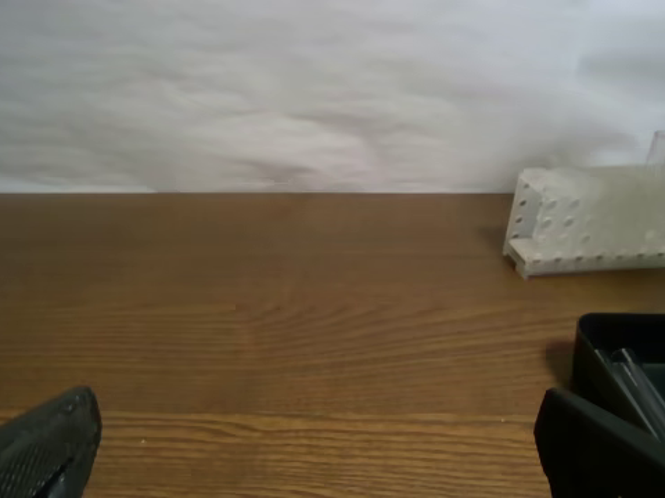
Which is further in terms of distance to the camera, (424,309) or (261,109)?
(261,109)

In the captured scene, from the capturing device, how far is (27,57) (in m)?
0.565

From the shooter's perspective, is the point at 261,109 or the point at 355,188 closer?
the point at 261,109

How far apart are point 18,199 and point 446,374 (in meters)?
0.636

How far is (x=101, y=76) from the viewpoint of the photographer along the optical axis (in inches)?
22.65

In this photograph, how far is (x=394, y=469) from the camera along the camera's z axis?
27.4cm

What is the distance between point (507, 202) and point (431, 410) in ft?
1.265

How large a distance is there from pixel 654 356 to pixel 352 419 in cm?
23.4

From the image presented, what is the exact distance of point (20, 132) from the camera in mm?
611

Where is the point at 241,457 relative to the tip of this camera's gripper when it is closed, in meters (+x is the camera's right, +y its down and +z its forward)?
(-0.054, 0.095, 0.183)

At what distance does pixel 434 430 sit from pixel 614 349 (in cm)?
15.8

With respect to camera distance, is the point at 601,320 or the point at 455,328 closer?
the point at 601,320

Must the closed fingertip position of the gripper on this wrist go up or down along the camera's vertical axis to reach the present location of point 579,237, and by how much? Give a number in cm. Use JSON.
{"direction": "up", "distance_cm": 4.7}

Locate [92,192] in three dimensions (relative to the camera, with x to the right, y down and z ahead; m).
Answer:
(-0.356, -0.083, 0.649)

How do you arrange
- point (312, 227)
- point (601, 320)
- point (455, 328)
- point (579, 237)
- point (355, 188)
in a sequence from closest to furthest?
point (601, 320) → point (455, 328) → point (579, 237) → point (312, 227) → point (355, 188)

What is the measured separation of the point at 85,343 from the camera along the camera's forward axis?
368mm

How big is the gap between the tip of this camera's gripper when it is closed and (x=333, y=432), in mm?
217

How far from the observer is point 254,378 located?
0.337 metres

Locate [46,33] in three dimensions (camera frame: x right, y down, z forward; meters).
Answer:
(-0.363, -0.274, 0.551)

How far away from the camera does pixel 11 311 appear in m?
0.403

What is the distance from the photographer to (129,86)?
58.1cm

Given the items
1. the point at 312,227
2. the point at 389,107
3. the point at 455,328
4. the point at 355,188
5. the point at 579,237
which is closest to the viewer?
the point at 455,328

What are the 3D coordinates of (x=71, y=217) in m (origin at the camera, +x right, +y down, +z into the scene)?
(-0.345, -0.041, 0.577)

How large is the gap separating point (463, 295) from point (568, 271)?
123 millimetres

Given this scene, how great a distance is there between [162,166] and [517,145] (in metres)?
0.492

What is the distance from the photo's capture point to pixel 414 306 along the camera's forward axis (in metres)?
0.416

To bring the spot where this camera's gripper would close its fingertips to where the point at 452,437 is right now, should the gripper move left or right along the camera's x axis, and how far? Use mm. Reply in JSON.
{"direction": "right", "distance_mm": 82}
